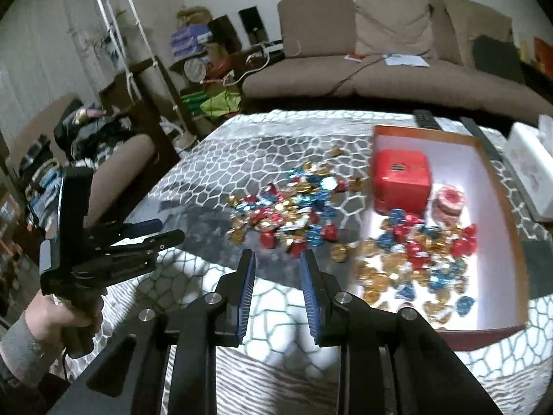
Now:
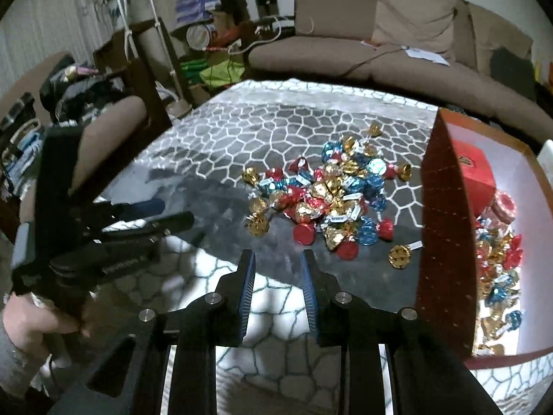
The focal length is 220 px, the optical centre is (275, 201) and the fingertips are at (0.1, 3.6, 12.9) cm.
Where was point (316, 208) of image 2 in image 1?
[275, 221]
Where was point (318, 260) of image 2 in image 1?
[277, 259]
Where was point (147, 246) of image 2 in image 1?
[144, 257]
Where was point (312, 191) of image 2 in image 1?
[273, 209]
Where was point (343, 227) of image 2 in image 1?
[297, 233]
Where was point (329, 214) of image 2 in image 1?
[284, 224]
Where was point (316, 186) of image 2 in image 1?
[276, 205]
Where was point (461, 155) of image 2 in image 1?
[393, 163]
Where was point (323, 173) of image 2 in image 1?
[284, 194]
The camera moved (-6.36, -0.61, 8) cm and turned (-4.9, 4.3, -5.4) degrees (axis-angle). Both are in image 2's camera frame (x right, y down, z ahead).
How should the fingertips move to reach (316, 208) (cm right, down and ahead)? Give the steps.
Match in image 1: (275, 221)
Lens distortion: small
With the camera's turn undone = (275, 221) rotated by (4.9, -4.3, 5.4) degrees = (258, 201)
Disparity in x = 258 − 316 = -58 px
Pixels from centre = 258 − 275 = -17 px
Depth = (focal length × move right − pixels from centre × move ahead) ÷ disparity = (220 × (-6.36) − (-17) × 8) ÷ (-58) = (-1399.2 − (-136)) ÷ (-58) = -1263.2 ÷ (-58) = 21.8 cm
Right of the camera ≈ 4.2 cm
Down from the camera ≈ 0.6 cm
Offset = (right, down, depth) − fingertips = (4.2, 0.6, 21.8) − (0.1, 3.6, 12.9) = (4.1, -3.0, 8.9) cm
Would the fingertips close on that exact spot? no
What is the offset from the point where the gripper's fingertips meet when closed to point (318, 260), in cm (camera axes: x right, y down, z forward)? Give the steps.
Match in image 1: (277, 259)
Lens distortion: small
With the camera's turn undone = (277, 259) rotated by (4.9, -4.3, 5.4) degrees = (256, 239)
Disparity in x = 256 − 318 = -62 px
Pixels from centre = 256 − 275 = -19 px
Depth = (focal length × move right − pixels from centre × move ahead) ÷ disparity = (220 × (-6.36) − (-19) × 8) ÷ (-62) = (-1399.2 − (-152)) ÷ (-62) = -1247.2 ÷ (-62) = 20.1 cm
Right of the camera ≈ 4.1 cm
Down from the camera ≈ 5.6 cm
Offset = (right, down, depth) − fingertips = (4.1, 5.6, 20.1) − (0.1, 3.6, 12.9) = (4.0, 2.0, 7.2) cm
Would the fingertips close on that exact spot? no
